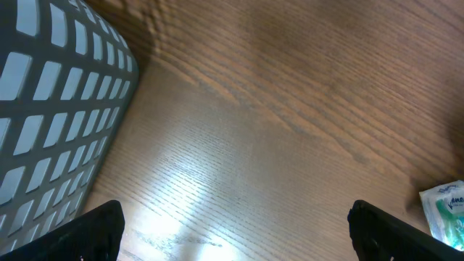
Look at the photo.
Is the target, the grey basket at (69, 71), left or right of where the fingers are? left
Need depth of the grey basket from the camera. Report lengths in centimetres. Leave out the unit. 15.4
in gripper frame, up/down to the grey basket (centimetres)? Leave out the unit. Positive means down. -4.0
